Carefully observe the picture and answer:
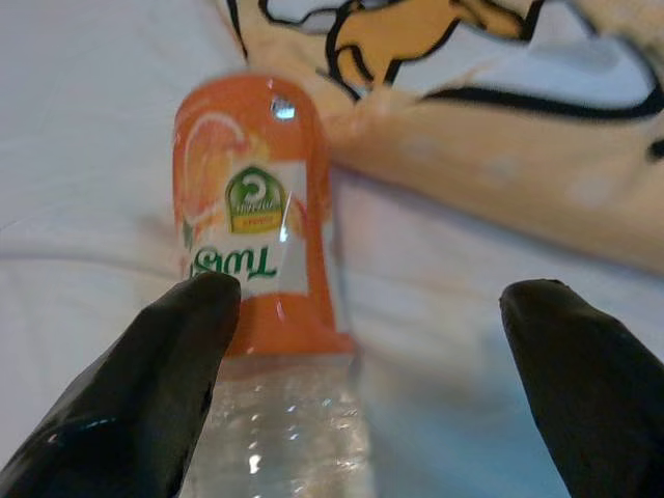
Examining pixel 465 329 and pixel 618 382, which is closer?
pixel 618 382

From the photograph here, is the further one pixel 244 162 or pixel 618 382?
pixel 244 162

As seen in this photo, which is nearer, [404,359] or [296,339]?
[296,339]

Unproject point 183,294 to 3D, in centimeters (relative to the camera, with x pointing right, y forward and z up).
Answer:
(-3.1, 8.5, -0.9)

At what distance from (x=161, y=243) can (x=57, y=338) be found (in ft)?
0.18

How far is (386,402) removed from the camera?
141 millimetres

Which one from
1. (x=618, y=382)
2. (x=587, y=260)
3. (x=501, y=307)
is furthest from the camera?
(x=587, y=260)

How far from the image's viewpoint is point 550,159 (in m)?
0.13

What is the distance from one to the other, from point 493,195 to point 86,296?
0.17 m

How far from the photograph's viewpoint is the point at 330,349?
0.405ft

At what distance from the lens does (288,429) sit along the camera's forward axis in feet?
0.42

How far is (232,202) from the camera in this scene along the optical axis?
124 mm

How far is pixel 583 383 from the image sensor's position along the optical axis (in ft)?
0.23

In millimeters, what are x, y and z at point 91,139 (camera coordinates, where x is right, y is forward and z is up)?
(-131, 223, 60)

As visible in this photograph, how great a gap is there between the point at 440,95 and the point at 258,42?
0.15 m

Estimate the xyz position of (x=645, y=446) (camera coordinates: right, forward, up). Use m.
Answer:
(0.042, 0.058, -0.027)

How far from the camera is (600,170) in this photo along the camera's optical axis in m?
0.13

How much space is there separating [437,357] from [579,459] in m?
0.08

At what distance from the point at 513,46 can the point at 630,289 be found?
0.13 m

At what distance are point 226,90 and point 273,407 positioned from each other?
10.0cm

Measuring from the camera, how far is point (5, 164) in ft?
0.72

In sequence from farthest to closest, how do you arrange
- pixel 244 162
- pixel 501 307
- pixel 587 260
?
pixel 587 260, pixel 244 162, pixel 501 307

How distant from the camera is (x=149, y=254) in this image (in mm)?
182
